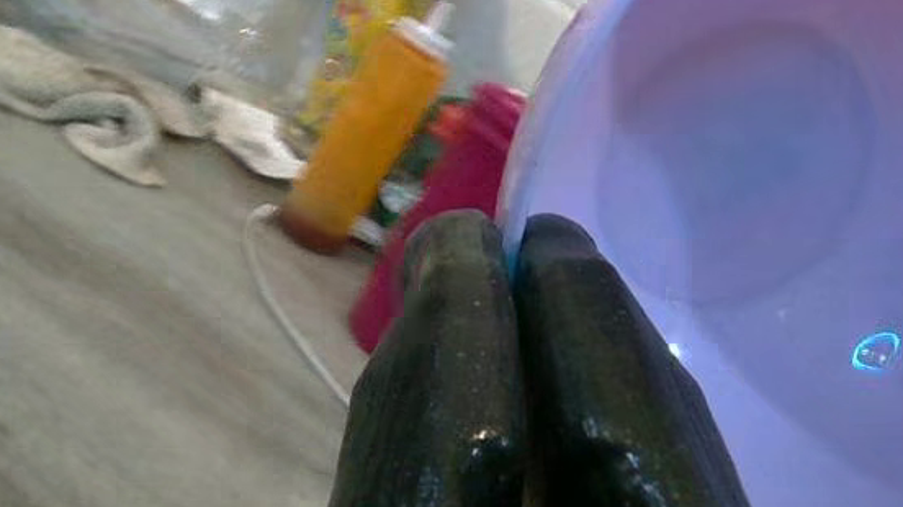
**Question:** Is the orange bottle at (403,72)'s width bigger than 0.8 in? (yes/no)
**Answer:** yes

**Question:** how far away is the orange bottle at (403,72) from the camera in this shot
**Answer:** About 40.8 cm.

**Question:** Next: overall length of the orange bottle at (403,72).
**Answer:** 17.9 cm.

